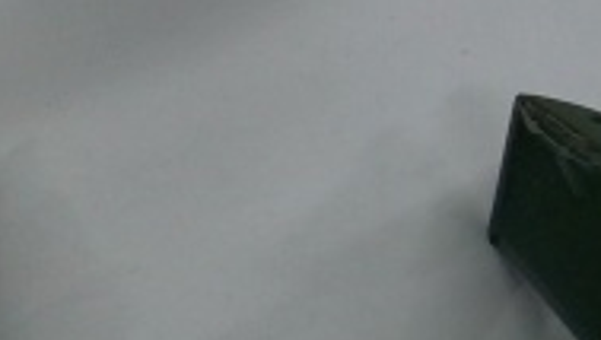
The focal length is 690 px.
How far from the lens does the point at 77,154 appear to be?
10.4 cm

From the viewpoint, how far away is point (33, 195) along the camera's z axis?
100 millimetres

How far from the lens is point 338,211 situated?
0.108 meters

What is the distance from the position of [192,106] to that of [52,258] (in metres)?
0.033

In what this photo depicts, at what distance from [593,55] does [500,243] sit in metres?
0.042

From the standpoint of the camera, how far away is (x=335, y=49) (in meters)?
0.119

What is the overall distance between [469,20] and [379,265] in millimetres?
49

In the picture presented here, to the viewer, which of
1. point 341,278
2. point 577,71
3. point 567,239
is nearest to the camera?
point 567,239

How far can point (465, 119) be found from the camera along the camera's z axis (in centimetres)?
11.8

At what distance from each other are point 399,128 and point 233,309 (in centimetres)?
4.0

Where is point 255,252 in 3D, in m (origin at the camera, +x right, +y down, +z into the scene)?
(-0.007, 0.012, 0.103)

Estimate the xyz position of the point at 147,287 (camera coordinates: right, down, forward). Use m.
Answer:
(-0.022, 0.017, 0.098)

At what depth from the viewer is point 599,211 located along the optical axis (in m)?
0.078

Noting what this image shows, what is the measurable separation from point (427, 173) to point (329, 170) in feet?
0.051

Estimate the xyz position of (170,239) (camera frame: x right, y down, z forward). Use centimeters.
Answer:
(-1.9, 1.0, 10.1)

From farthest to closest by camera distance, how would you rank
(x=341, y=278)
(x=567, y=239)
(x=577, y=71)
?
(x=577, y=71) > (x=341, y=278) > (x=567, y=239)

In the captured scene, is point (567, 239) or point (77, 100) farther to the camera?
point (77, 100)

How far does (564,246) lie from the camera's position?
3.31 inches

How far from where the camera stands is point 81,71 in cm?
11.0

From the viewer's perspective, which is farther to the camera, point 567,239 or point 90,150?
point 90,150

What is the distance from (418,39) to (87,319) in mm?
72

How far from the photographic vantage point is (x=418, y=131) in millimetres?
115

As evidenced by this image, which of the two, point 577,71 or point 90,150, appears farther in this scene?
point 577,71
